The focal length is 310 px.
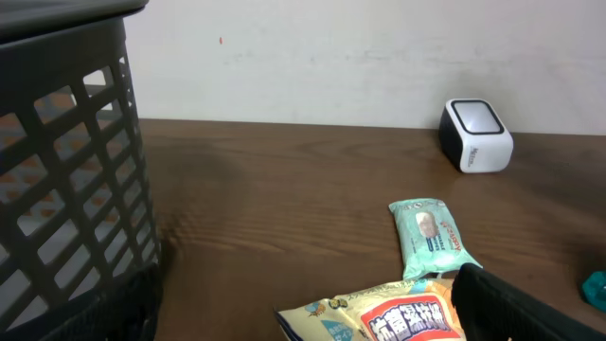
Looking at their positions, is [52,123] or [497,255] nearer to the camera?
[52,123]

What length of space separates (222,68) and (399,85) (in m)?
0.35

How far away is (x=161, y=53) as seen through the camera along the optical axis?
59.0cm

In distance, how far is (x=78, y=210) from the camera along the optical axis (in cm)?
18.7

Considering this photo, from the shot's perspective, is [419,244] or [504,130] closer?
[419,244]

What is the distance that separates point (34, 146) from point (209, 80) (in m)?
0.49

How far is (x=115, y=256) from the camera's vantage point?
232 millimetres

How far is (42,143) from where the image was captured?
0.16m

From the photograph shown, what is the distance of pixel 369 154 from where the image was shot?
21.96 inches

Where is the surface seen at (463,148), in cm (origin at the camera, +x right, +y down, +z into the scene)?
(25.2, -3.6, 48.8)

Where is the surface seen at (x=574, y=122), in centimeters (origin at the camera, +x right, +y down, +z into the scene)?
(54.0, -9.7, 61.1)

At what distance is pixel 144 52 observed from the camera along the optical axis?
0.59 meters

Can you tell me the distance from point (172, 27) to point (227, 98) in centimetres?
15.9

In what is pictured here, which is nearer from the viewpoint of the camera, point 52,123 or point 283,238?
point 52,123

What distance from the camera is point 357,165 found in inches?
20.94

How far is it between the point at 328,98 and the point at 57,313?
58.8 cm

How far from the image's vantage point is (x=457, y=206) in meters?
0.45
